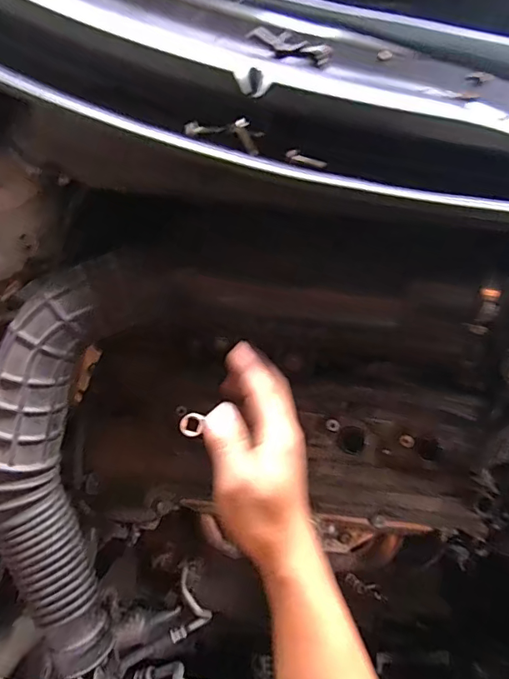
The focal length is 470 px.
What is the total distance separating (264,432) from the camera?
34.6 cm

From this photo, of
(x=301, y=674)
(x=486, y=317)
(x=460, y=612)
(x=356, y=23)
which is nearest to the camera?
(x=301, y=674)

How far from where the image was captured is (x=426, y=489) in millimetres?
493

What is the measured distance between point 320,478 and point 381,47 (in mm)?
409

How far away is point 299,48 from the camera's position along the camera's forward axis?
0.38 metres

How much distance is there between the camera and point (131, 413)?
18.92 inches

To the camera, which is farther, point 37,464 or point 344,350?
point 344,350

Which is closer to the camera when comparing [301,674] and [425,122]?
[301,674]

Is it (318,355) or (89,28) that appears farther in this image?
(318,355)

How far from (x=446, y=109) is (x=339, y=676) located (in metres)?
0.43

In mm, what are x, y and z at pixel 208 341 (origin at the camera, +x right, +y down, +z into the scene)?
(-48, 3, 488)

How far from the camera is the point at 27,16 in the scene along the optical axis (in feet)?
1.28

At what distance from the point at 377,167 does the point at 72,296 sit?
0.963 ft

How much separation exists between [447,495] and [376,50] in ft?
1.37

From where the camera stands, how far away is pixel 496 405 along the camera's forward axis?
1.525 ft

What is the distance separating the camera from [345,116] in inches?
15.30

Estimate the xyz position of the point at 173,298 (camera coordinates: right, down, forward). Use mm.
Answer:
(-81, -40, 462)

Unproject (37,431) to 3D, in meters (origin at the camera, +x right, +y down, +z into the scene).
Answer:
(-0.194, 0.082, 0.414)

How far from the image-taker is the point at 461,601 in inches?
32.00

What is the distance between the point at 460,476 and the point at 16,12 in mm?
597

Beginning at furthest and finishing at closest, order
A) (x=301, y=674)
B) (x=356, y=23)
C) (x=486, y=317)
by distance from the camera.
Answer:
1. (x=486, y=317)
2. (x=356, y=23)
3. (x=301, y=674)

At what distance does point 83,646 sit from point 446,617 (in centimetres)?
66.6

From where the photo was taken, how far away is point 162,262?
1.460 ft
